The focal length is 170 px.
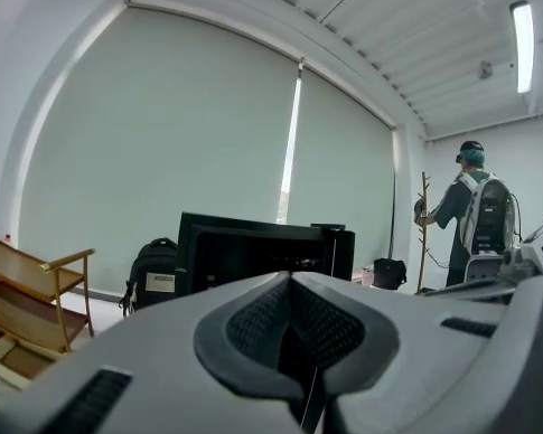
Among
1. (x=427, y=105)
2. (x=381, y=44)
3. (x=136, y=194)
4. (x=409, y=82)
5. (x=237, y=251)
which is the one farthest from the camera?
(x=427, y=105)

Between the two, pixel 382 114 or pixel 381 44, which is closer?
pixel 381 44

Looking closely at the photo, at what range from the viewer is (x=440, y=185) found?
204.5 cm

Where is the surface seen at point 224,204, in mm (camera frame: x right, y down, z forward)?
(-290, -75, 1033)

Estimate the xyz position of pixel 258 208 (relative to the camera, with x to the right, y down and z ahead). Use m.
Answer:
(-0.090, -0.055, 1.130)

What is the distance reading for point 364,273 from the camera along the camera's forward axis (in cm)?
149.8

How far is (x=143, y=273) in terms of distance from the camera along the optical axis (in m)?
0.705

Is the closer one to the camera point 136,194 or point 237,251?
point 237,251

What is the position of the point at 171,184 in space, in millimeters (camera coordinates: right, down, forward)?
(-570, -173, 893)

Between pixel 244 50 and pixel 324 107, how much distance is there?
0.884 m

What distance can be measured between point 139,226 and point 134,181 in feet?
0.802

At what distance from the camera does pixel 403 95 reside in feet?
5.191

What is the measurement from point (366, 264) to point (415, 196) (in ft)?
4.204

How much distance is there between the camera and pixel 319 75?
1316 mm

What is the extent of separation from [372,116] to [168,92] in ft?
7.382

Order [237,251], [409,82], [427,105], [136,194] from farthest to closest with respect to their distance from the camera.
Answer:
[427,105]
[409,82]
[136,194]
[237,251]

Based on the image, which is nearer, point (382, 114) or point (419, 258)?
point (382, 114)

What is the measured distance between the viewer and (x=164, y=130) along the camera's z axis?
841mm

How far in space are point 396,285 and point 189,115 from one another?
2458 millimetres

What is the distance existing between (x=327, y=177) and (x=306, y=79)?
0.966 metres

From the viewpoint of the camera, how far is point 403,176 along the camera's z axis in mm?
1881

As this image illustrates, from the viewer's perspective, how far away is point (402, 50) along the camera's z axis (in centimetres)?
93.8

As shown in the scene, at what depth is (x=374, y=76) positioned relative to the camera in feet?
4.450
